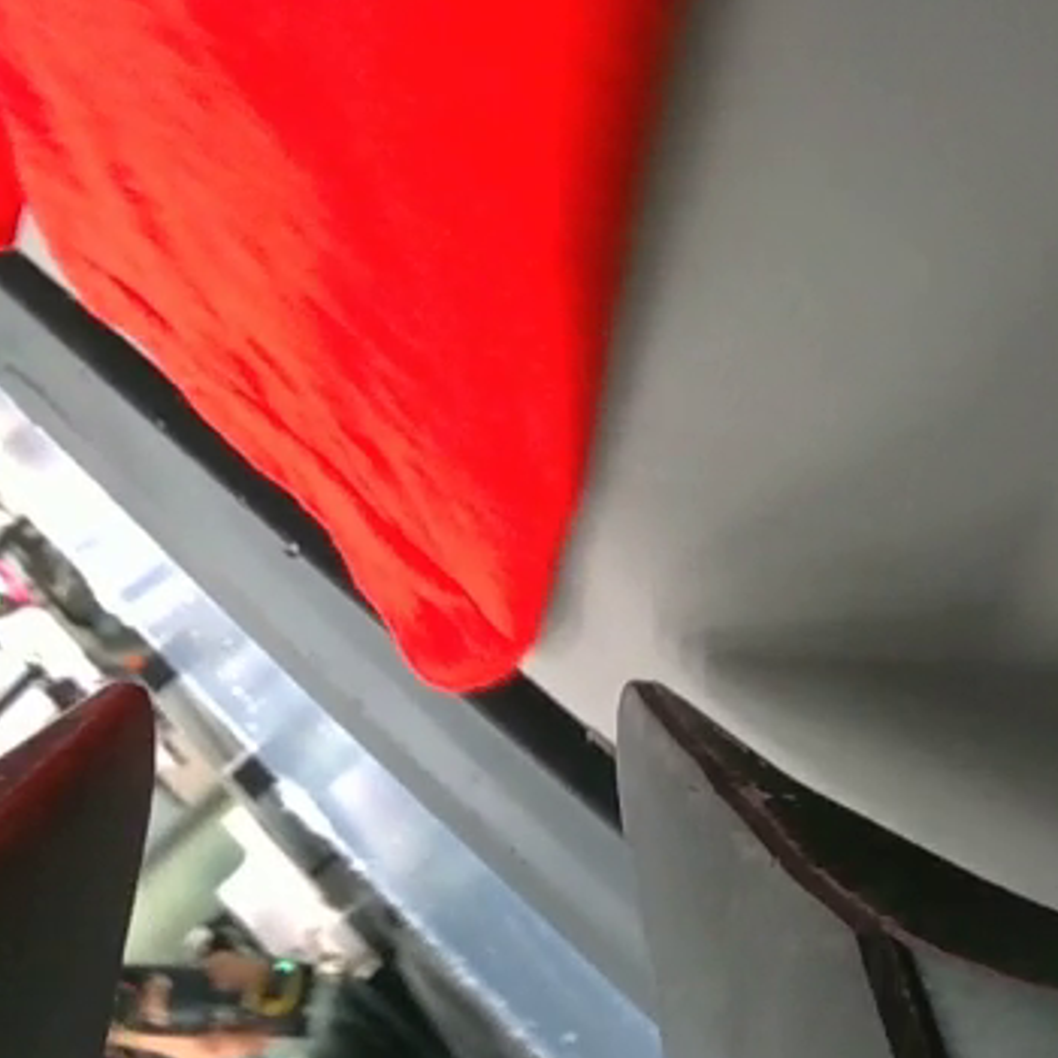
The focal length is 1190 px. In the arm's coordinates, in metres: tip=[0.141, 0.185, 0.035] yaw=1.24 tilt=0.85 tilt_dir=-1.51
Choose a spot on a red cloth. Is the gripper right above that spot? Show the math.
Red cloth: pixel (309, 68)
Going straight down, the gripper lands at: (518, 577)
Gap right in the image: about -0.038 m
Gap up in the image: about 0.060 m
Image right, in the arm's axes = (cos(yaw), sin(yaw)) = (cos(1.24), sin(1.24)) = (0.325, 0.946)
Image up, in the arm's axes = (-sin(yaw), cos(yaw)) = (-0.946, 0.325)
Move = gap right * image right + gap up * image up = -0.038 * (0.325, 0.946) + 0.060 * (-0.946, 0.325) = (-0.069, -0.016) m
Target = tip + move = (0.141, 0.185) + (-0.069, -0.016) = (0.072, 0.169) m
Length of the move = sqrt((-0.069)^2 + (-0.016)^2) = 0.071 m
Lined up (within 0.02 m)? 0.071 >= 0.02, so no
